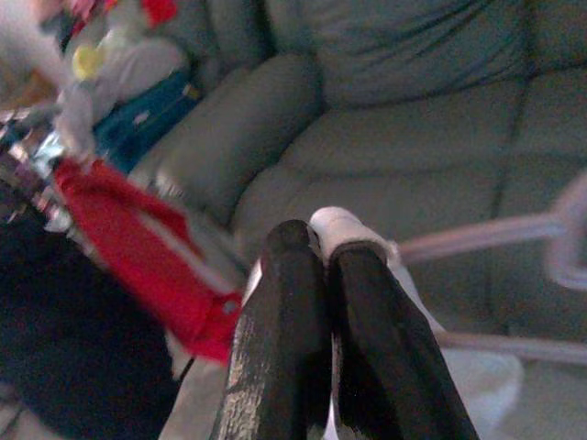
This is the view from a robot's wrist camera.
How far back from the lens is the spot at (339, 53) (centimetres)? ~90.6 centimeters
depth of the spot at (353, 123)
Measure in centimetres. ~87.8 centimeters
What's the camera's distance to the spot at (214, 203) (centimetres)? ~82.6 centimeters
